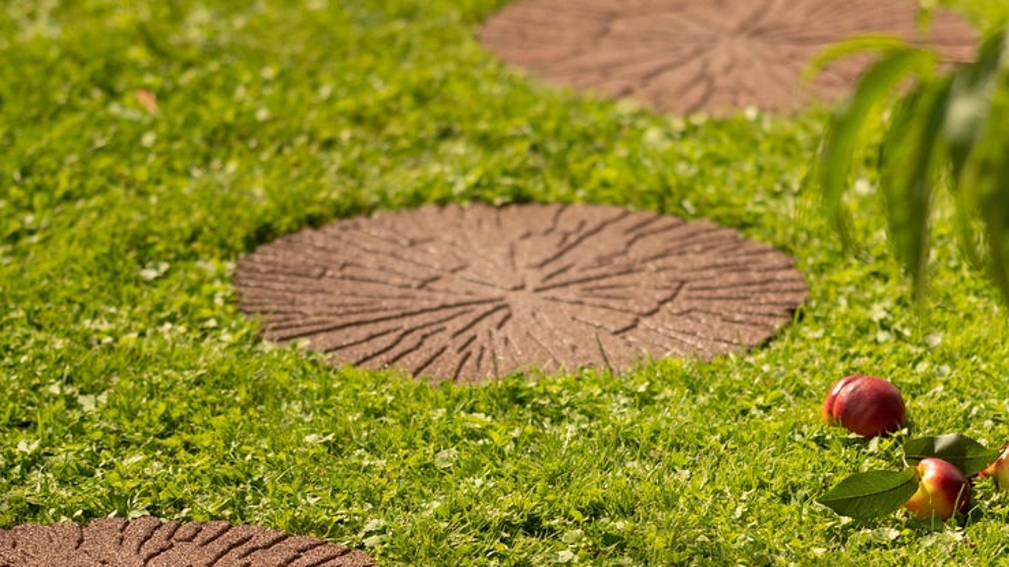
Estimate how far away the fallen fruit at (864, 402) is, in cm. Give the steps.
Edges: (822, 406), (905, 406)
Real size ≈ 9.7 cm
Size in the image = 905 - 822 = 83 px
Focal length ≈ 2310 px
Depth = focal length × real size / size in the image = 2310 × 9.7 / 83 = 270.0 cm
